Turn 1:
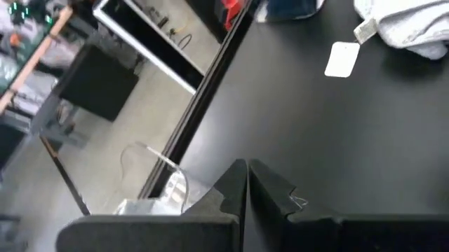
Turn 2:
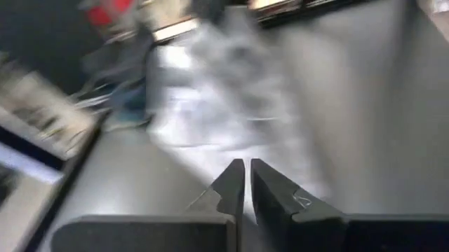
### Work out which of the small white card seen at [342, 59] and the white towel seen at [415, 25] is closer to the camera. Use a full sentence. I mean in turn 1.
Of the small white card seen at [342, 59] and the white towel seen at [415, 25], the one in front from the camera's view is the white towel.

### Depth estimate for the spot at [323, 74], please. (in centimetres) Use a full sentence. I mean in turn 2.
The range from the camera to the spot at [323, 74] is 40.1 cm.

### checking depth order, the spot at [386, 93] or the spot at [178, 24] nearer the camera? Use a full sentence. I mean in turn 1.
In the depth comparison of the spot at [386, 93] and the spot at [178, 24], the closer one is the spot at [386, 93].

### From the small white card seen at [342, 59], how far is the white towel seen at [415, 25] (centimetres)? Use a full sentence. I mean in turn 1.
The distance separating the small white card seen at [342, 59] and the white towel seen at [415, 25] is roughly 9.0 cm.

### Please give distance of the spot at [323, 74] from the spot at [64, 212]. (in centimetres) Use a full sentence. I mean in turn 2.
Going straight from the spot at [323, 74] to the spot at [64, 212] covers 55.5 cm.

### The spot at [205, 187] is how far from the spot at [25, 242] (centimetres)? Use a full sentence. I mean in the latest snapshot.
The distance from the spot at [25, 242] to the spot at [205, 187] is 35.8 cm.

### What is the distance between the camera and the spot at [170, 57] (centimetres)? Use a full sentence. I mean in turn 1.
The depth of the spot at [170, 57] is 135.6 cm.

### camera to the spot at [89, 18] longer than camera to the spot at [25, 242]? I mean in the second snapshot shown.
yes

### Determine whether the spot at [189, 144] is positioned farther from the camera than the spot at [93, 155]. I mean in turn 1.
no

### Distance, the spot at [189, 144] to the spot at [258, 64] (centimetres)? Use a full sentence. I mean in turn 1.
From the spot at [189, 144] to the spot at [258, 64] it is 19.8 cm.

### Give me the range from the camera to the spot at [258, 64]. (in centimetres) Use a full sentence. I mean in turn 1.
Seen from the camera, the spot at [258, 64] lies at a depth of 42.2 cm.

